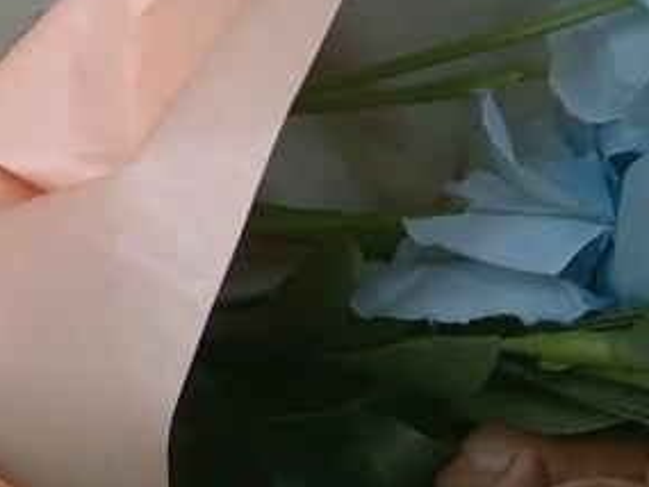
What depth would a depth sensor at the camera report for point (48, 85), in m? Tell me briefly.
Around 0.149 m.
Kindly provide the distance between point (288, 249) and point (609, 467). Measure in m. Answer in a sentence.
It comes to 0.055 m.
I want to know how far point (333, 483) is from the camera. Measure in m. Tell me briefly.
Approximately 0.117 m.
Compare the depth of point (28, 301) and point (288, 249); which is closer to the camera? Answer in a sentence.
Pretty sure it's point (28, 301).
i need the depth for point (153, 92)
Measure in m. Tell me briefly.
Somewhere near 0.142 m.
Point (609, 467) or point (89, 230), which one's closer? Answer in a sentence.
Point (89, 230) is the nearer one.
